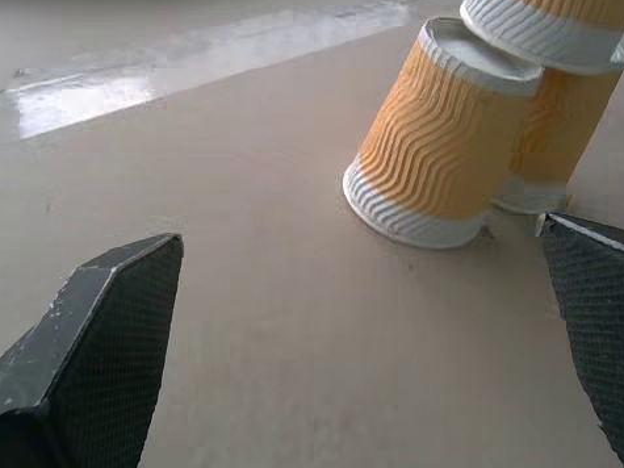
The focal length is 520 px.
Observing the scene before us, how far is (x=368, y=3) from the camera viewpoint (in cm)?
46.9

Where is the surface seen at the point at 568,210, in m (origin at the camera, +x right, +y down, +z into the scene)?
(0.146, -0.013, 0.292)

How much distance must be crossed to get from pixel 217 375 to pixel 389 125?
0.13 m

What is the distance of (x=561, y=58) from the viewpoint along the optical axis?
0.667 feet

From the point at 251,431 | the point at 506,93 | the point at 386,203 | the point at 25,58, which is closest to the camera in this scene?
the point at 251,431

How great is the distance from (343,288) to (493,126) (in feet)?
0.29

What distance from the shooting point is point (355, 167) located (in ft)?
0.83

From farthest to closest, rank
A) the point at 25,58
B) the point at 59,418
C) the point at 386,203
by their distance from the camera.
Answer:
the point at 25,58 → the point at 386,203 → the point at 59,418

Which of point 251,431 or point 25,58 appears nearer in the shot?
point 251,431

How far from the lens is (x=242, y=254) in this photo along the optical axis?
8.37 inches

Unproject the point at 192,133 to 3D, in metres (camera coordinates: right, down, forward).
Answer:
(-0.061, -0.051, 0.264)

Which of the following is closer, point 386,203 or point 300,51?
point 386,203

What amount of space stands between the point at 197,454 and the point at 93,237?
9.5 cm

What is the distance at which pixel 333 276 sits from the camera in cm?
21.5

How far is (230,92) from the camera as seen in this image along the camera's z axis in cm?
30.2

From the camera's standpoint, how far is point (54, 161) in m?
0.23

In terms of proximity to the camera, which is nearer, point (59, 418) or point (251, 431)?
point (59, 418)

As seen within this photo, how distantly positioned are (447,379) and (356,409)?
3.9 cm

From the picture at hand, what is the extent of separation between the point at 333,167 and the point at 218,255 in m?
0.09

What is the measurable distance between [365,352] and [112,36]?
255 mm

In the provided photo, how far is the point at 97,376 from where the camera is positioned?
0.224 ft

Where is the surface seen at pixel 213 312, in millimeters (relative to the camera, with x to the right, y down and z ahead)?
(-35, 28, 188)

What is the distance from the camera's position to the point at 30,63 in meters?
0.28
